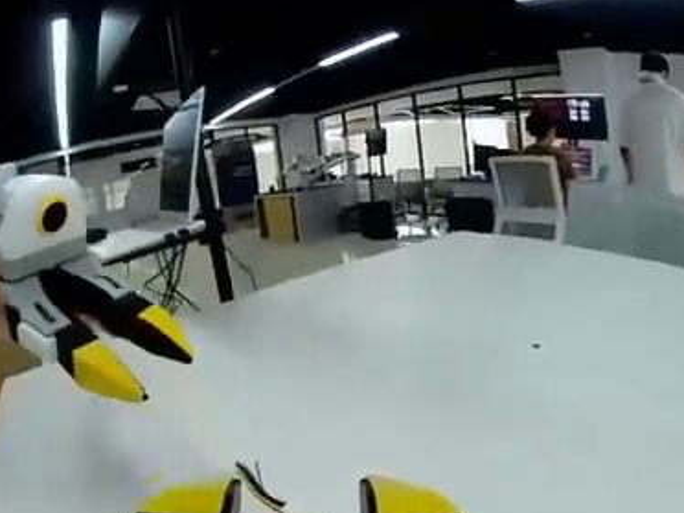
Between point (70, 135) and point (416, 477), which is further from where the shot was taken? It would be point (70, 135).
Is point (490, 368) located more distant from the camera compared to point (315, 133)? no
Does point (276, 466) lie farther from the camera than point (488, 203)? no
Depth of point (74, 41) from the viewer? Around 2.65 m.
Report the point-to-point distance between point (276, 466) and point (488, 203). Best guess: 4.09 m.
